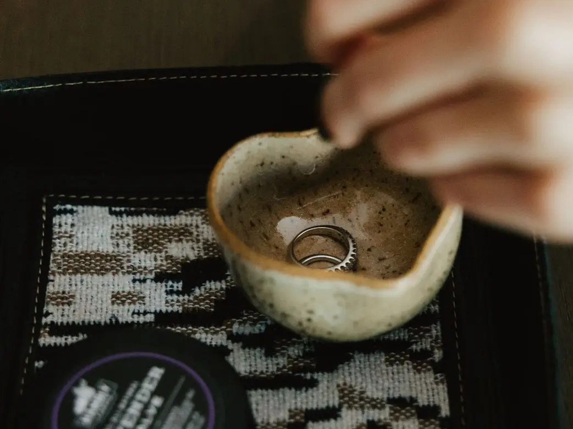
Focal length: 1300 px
Checking: how far is the silver ring at pixel (328,257) from my camera right now? Use a full sentence. Seen from the camera, the silver ring at pixel (328,257) lies at a depth of 43.0 cm.
29 cm: is the spot at (310,380) farther than that from the camera? Yep.
Estimate the true distance between the speckled glaze bowl at pixel (337,198) and the silver ring at pixel (328,257). Use a full sentence. The distance separating the speckled glaze bowl at pixel (337,198) and the silver ring at pixel (328,257) is roughly 2.5 cm.
The speckled glaze bowl at pixel (337,198) closer than 18 cm to the lens? Nope.
